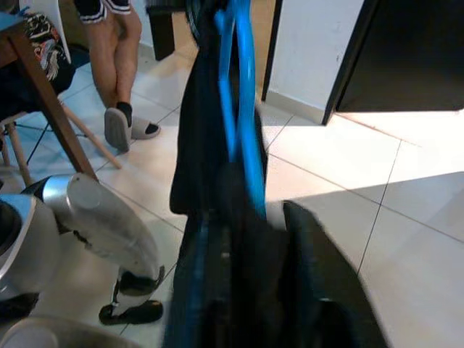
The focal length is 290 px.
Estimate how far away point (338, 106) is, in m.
1.395
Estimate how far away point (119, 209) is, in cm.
45.9
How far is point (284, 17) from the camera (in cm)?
121.1
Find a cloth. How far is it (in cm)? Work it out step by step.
Position in the image: (92, 11)
Edges: (78, 11), (130, 11)
Size in the image = 130 - 78 = 52 px
Real size ≈ 17.3 cm
Depth = focal length · real size / size in the image = 290 · 17.3 / 52 = 96.5 cm
